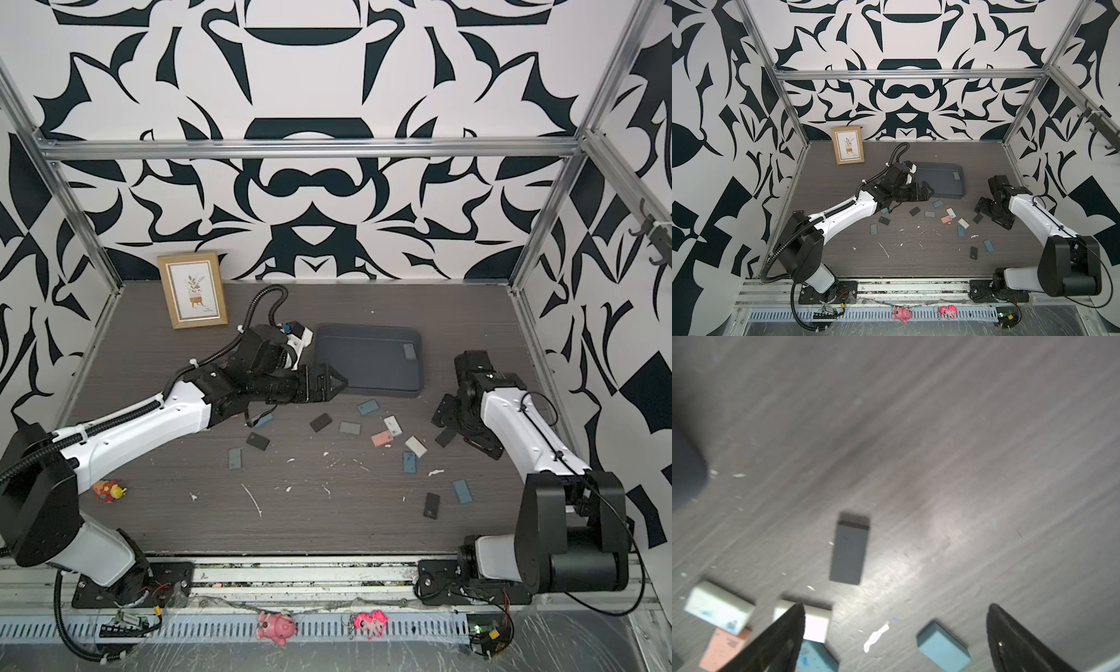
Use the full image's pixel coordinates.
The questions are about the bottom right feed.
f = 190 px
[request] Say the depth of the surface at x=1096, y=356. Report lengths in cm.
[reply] About 12.3 centimeters from the camera.
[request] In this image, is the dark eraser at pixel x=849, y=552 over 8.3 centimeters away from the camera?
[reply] yes
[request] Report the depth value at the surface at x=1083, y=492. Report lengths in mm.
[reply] 141 millimeters.
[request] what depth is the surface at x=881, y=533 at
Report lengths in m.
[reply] 0.150 meters.
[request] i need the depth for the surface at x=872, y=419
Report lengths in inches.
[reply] Its depth is about 5.2 inches.
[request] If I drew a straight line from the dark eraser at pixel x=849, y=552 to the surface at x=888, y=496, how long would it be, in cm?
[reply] ~5.1 centimeters
